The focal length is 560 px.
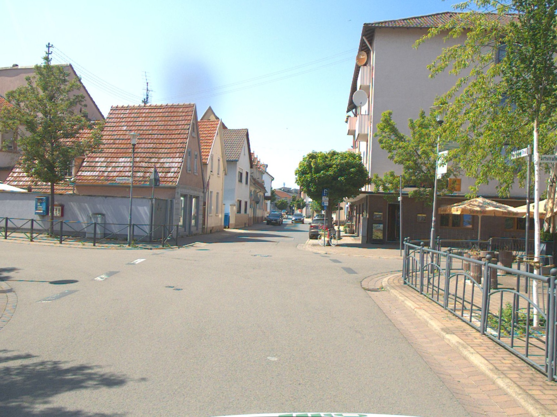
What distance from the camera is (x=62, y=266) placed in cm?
1599

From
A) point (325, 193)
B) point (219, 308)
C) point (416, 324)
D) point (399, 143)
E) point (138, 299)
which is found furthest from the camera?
point (325, 193)

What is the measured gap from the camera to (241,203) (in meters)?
54.1

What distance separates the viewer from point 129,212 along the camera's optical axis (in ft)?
88.2

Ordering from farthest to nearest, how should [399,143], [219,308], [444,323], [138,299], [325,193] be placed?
1. [325,193]
2. [399,143]
3. [138,299]
4. [219,308]
5. [444,323]

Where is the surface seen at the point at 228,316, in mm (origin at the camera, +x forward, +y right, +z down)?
(8741, -776, 1597)

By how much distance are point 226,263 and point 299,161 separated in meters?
15.8

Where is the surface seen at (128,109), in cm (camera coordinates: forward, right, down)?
(3538, -937, -590)

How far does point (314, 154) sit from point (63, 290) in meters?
21.3

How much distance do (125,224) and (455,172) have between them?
1858cm

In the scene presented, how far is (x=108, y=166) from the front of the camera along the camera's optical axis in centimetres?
3279

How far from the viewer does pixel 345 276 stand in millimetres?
14884

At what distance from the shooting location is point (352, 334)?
7517 mm

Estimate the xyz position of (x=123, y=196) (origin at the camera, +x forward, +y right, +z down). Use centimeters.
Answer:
(3172, -869, -67)

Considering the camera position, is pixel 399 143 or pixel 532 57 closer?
pixel 532 57

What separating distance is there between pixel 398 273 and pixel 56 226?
19.1m

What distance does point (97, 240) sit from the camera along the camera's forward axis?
26374 mm

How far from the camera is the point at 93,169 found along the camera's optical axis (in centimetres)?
3300

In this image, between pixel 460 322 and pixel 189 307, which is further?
pixel 189 307

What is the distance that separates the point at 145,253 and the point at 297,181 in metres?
13.3

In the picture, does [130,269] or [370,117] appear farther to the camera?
[370,117]

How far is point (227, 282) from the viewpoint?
13.0 metres

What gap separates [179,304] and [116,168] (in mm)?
23965
